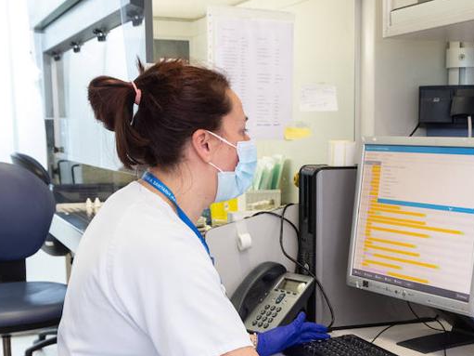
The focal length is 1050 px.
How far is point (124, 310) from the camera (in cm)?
164.9
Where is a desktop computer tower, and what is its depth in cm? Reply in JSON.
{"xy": [334, 250], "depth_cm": 233.0}
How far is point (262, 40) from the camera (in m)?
2.500
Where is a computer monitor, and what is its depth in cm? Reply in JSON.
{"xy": [423, 219], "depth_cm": 210.2}
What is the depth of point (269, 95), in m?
2.527
